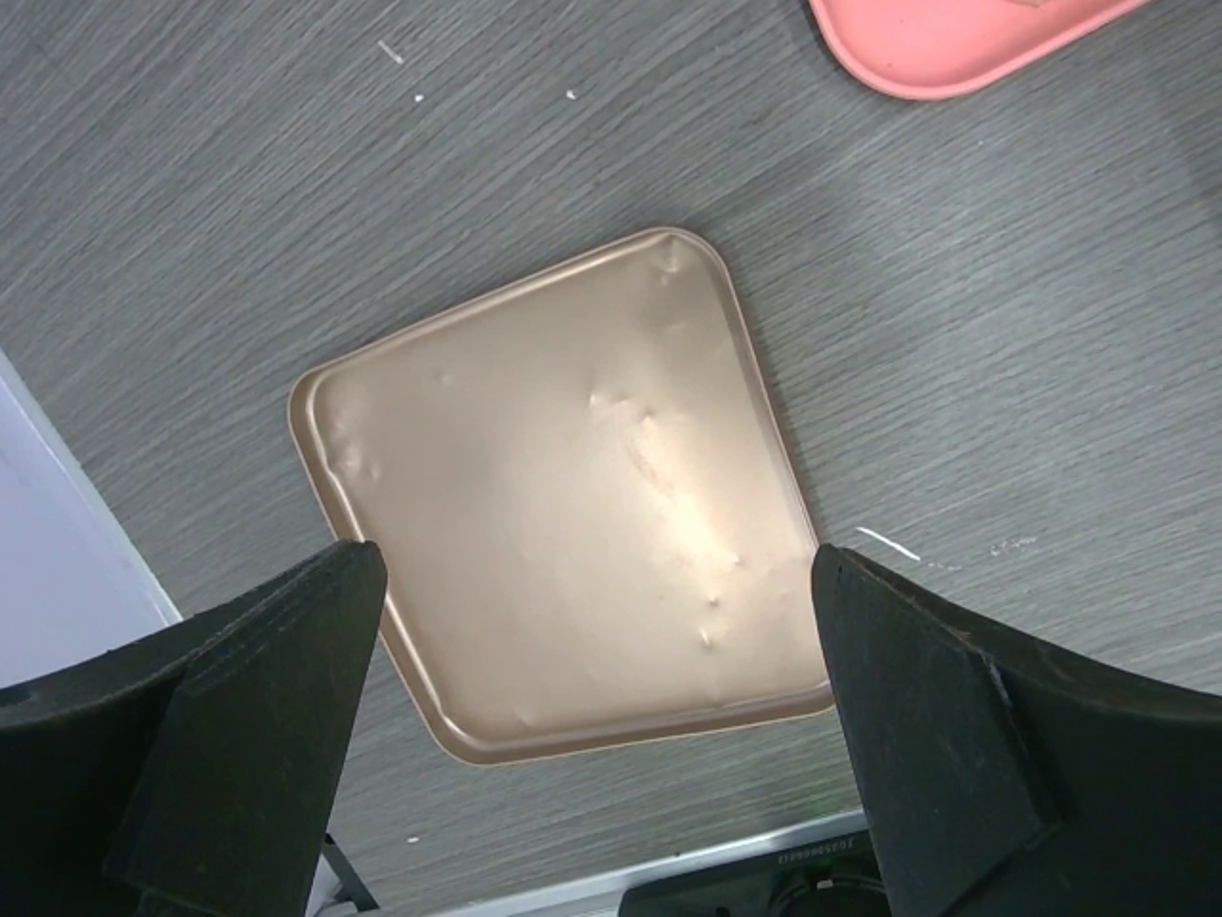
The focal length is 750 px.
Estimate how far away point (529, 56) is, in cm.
24.6
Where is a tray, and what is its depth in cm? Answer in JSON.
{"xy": [558, 453], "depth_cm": 28.4}
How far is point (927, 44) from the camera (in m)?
0.213
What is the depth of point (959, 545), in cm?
25.7
